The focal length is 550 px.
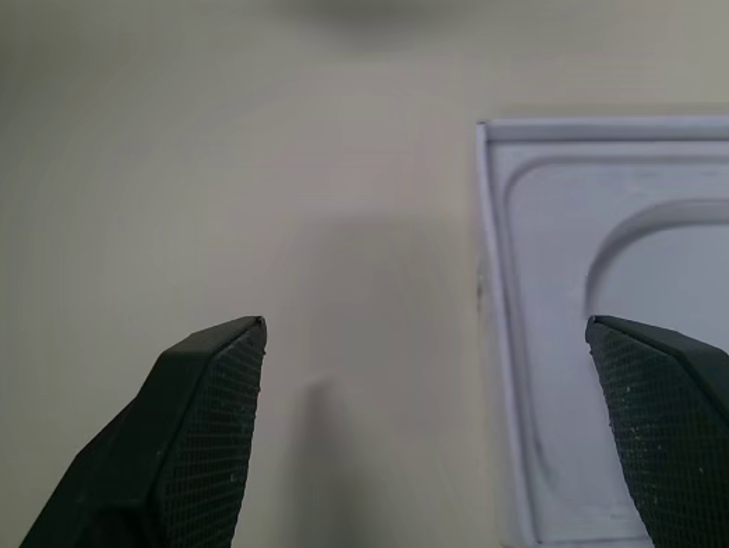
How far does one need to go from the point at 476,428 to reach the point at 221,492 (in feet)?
0.20

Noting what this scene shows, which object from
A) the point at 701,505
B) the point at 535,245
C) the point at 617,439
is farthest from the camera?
the point at 535,245

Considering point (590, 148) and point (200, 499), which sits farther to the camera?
point (590, 148)

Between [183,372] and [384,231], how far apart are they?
0.08 metres

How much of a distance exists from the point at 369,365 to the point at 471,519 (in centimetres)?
3.9

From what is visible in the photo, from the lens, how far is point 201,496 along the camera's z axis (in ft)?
0.22

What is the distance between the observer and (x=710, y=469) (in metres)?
0.06

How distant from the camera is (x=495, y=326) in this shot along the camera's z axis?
0.12m

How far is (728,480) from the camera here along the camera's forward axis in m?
0.06

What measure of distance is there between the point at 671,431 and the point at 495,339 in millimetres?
50

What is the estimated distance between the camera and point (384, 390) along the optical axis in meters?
0.12

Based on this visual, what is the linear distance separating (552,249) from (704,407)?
7.1cm

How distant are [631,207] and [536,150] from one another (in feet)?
0.09

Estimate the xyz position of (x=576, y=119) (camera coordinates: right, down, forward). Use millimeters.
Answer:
(56, -41, 145)

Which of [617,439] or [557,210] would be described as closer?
[617,439]

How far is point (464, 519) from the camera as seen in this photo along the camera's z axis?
0.363 ft

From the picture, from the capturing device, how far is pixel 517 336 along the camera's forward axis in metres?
0.12

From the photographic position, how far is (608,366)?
0.09m

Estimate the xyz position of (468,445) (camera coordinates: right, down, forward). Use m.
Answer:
(0.023, 0.037, 0.117)

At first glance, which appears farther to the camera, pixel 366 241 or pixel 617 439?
pixel 366 241

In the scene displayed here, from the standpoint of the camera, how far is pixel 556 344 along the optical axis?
123 millimetres

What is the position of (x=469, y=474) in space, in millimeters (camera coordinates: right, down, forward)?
(22, 43, 114)

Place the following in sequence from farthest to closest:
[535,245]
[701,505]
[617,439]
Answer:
1. [535,245]
2. [617,439]
3. [701,505]
